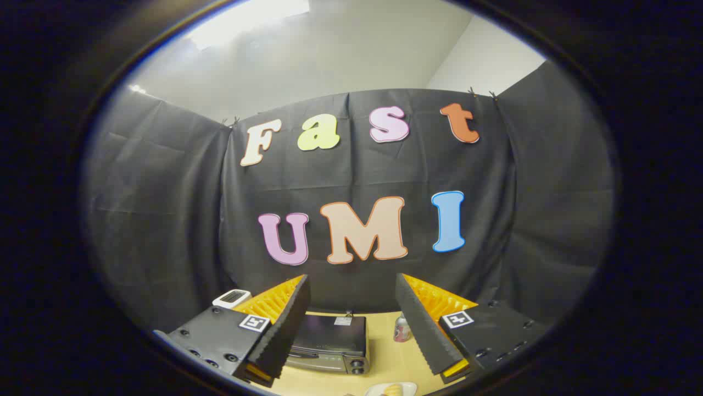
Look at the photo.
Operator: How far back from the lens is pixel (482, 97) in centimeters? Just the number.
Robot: 68.0
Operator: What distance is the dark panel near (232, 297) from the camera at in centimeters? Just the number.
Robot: 57.3
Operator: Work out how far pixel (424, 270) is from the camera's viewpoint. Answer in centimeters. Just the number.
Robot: 70.2
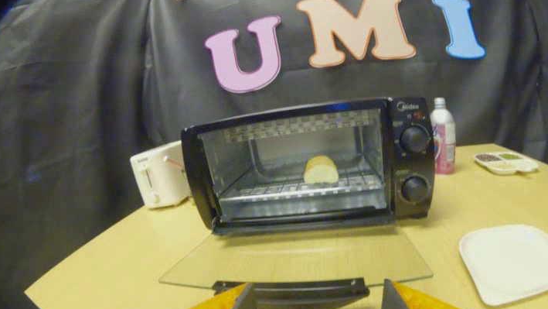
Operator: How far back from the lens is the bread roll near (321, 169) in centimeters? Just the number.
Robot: 36.6
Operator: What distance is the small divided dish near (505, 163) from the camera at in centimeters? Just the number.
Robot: 41.3
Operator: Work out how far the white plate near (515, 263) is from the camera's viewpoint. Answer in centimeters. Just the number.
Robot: 15.2
